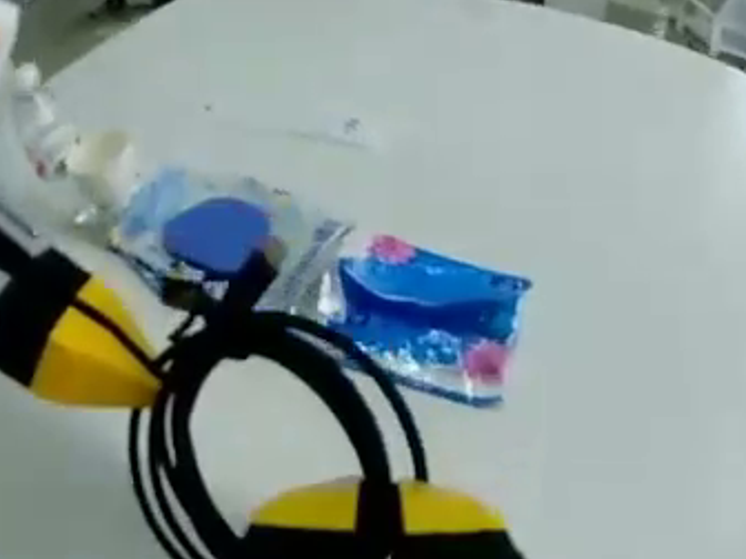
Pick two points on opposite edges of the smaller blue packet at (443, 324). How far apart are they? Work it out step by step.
Physical span ≈ 13.9 cm
Endpoints: (319, 286), (514, 347)
Span in the image = √((514 - 319)² + (347 - 286)²) = 204 px
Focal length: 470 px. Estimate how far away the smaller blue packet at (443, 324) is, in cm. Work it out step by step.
Depth = focal length · physical span / span in the image = 470 · 13.9 / 204 = 32.0 cm
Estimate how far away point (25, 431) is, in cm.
27.3
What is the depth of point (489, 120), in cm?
49.5
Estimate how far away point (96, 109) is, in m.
0.59
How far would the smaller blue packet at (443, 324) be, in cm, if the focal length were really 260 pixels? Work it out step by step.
Depth = focal length · physical span / span in the image = 260 · 13.9 / 204 = 17.7 cm
